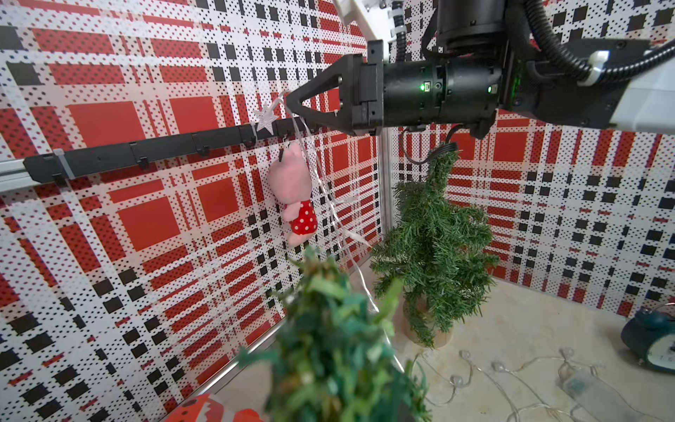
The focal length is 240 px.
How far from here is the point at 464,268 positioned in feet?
1.366

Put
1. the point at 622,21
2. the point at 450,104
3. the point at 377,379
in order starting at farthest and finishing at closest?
the point at 622,21, the point at 450,104, the point at 377,379

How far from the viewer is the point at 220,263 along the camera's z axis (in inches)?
20.00

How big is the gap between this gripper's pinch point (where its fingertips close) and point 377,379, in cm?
3.0

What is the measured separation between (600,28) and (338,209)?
67.5 cm

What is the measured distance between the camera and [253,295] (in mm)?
591

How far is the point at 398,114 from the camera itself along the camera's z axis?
0.228 m

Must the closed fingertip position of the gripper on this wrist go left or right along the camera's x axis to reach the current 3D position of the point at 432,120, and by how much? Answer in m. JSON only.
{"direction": "right", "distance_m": 0.091}

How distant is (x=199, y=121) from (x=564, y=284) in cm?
93.5

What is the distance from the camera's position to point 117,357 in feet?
1.319

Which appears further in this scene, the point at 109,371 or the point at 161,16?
the point at 109,371

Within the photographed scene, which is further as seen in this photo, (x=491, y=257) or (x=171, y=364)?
(x=171, y=364)

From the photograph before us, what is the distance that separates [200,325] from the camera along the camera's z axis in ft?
1.647

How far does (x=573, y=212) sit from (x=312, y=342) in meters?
0.760

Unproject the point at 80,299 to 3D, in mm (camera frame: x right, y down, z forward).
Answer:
(-388, 127, 352)

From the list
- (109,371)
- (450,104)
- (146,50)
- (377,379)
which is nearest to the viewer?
(377,379)

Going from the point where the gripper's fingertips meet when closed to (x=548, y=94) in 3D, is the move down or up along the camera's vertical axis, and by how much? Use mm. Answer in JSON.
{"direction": "up", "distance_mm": 134}

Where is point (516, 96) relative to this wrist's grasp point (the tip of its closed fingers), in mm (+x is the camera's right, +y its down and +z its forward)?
(148, -139, 105)

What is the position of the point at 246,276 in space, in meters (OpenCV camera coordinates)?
(-0.225, 0.151, 0.564)

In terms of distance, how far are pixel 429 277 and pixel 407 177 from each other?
49.3cm

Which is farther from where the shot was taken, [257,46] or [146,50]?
[257,46]

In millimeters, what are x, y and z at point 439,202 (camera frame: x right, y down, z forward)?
(177, -10, 427)

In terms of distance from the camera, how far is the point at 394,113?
22.6 cm

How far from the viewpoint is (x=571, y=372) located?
0.434 metres

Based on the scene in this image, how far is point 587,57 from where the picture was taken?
0.168 m

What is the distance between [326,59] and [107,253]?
580 mm

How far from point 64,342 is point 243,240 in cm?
29.0
